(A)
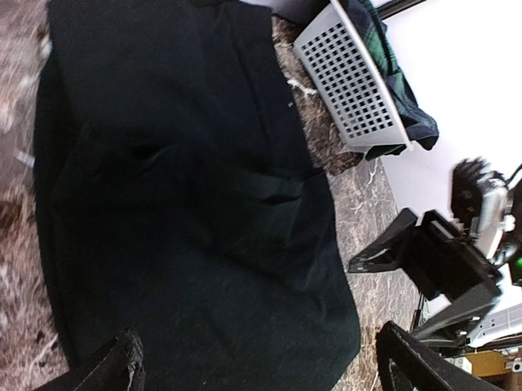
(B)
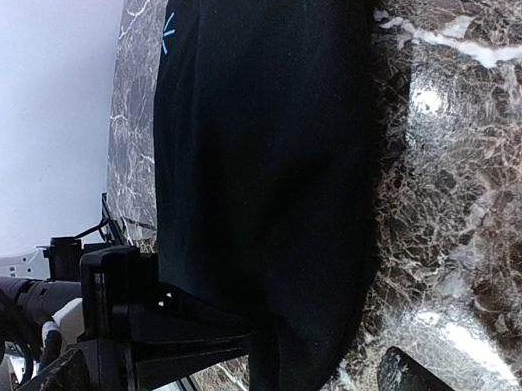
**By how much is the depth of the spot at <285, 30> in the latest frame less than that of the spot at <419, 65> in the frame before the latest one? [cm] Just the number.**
39.8

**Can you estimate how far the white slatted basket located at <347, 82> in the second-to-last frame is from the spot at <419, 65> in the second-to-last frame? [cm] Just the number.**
36.8

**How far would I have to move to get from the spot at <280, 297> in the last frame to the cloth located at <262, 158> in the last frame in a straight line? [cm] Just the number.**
7.2

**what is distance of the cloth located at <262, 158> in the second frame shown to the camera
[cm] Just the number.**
17.4

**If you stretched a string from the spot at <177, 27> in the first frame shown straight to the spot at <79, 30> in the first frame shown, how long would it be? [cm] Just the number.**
7.6

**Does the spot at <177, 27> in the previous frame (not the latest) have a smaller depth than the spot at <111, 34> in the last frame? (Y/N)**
Y.

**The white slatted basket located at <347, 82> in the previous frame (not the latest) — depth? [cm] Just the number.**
36.4

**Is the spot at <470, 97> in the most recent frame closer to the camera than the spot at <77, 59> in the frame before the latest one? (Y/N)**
Y.

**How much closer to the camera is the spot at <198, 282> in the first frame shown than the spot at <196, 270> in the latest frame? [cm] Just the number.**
6.4

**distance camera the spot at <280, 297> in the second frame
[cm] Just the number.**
17.0

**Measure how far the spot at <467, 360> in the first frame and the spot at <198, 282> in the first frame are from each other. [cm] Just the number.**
100.1

